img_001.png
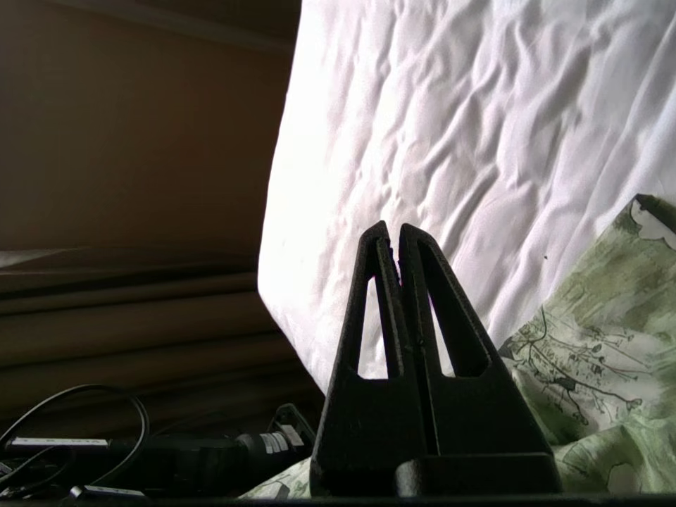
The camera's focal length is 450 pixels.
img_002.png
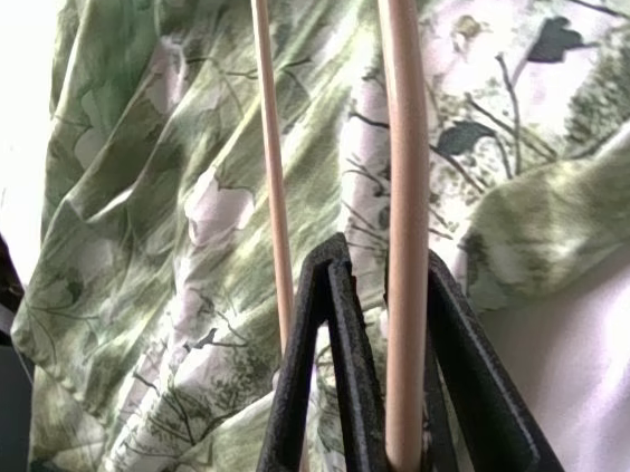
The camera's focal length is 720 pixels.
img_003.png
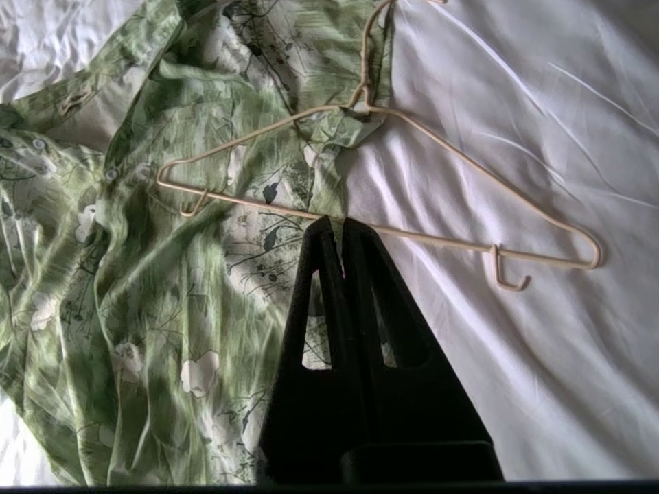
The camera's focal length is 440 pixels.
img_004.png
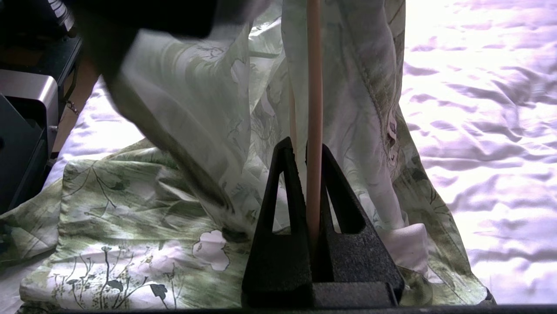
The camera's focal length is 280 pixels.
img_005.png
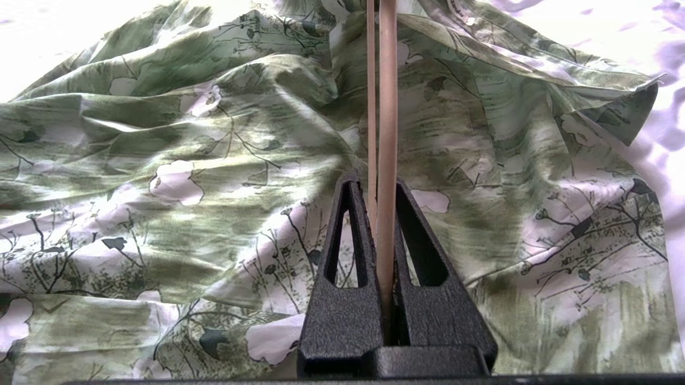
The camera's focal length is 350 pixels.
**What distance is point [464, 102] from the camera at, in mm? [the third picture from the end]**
375 mm.

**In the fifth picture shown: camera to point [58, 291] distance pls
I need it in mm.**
253 mm.

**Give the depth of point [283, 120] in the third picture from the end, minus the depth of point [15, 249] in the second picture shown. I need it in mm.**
-152 mm.

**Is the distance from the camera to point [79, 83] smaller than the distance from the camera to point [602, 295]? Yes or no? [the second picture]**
No.

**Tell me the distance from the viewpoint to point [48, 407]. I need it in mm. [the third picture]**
457 mm.

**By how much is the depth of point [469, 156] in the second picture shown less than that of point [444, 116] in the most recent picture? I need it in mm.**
49 mm.

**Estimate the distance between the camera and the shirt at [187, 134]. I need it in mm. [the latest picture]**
306 mm.

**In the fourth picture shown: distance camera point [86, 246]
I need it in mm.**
310 mm.

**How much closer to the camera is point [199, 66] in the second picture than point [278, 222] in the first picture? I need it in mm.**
397 mm.

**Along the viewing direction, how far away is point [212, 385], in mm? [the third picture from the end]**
399 mm.

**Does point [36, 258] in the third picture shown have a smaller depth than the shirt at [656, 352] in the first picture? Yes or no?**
No.

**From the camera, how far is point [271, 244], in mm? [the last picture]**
254 mm.

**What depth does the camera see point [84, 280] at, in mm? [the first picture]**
1308 mm.

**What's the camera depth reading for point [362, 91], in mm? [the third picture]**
402 mm.

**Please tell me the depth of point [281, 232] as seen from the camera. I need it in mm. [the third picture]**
411 mm.

